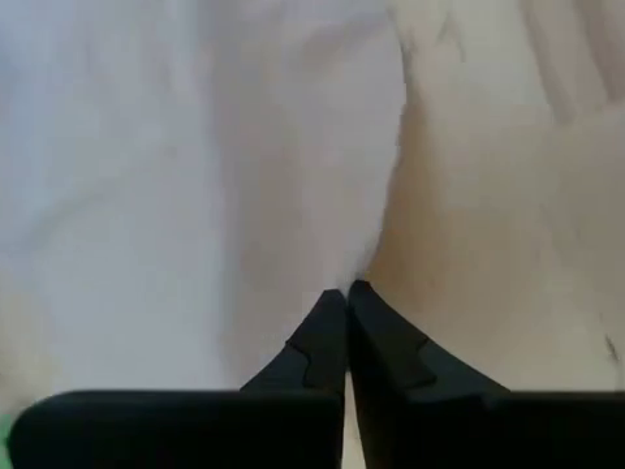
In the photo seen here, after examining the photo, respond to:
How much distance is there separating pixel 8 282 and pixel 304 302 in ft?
0.612

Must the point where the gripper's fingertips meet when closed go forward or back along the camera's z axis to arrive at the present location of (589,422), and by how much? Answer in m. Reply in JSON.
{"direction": "back", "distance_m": 0.075}

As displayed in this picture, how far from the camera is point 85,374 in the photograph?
21.6 centimetres

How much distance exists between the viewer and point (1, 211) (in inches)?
9.12

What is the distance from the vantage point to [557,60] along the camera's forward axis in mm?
123

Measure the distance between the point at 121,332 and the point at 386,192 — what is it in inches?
5.70

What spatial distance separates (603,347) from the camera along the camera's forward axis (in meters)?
0.126

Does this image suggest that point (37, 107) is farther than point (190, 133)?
Yes

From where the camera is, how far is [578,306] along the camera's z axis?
127 millimetres

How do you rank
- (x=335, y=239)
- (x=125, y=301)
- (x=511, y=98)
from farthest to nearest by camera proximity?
(x=125, y=301)
(x=335, y=239)
(x=511, y=98)

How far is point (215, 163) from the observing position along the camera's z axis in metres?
0.168

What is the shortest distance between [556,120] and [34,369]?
27.9 cm

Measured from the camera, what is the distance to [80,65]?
19.6 cm

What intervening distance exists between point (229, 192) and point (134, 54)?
0.078 metres

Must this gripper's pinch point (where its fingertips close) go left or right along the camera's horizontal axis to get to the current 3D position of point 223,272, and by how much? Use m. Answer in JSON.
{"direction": "left", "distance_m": 0.045}

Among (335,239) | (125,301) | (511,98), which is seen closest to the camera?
(511,98)

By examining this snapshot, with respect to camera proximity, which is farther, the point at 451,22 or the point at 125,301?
the point at 125,301

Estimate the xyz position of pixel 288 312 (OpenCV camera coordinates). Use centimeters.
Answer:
(-1.0, 3.0, 16.4)

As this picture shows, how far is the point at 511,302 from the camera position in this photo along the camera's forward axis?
0.442ft

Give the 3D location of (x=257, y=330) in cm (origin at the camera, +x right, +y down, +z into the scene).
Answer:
(-2.3, 3.9, 17.0)

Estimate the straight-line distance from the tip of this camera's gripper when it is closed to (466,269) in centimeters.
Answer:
5.2

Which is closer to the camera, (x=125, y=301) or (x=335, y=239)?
(x=335, y=239)

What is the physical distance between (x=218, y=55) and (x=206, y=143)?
0.035 m

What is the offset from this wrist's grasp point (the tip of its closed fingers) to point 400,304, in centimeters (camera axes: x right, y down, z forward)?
(2.2, 0.4, 3.7)

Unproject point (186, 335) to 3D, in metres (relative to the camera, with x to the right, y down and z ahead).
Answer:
(-0.056, 0.045, 0.185)

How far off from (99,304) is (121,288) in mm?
19

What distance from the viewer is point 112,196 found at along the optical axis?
0.192m
